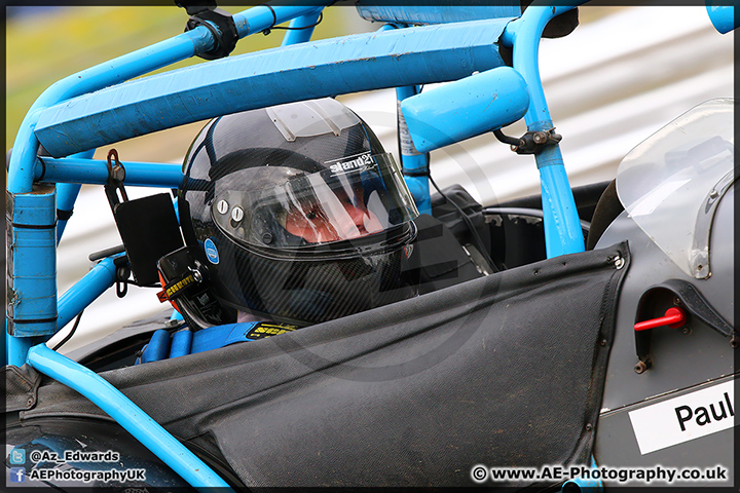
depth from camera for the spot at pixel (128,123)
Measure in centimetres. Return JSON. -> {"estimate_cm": 114.2}
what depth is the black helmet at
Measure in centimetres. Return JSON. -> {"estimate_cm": 134.1}
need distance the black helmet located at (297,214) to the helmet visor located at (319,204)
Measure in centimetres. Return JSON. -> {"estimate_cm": 2.9}
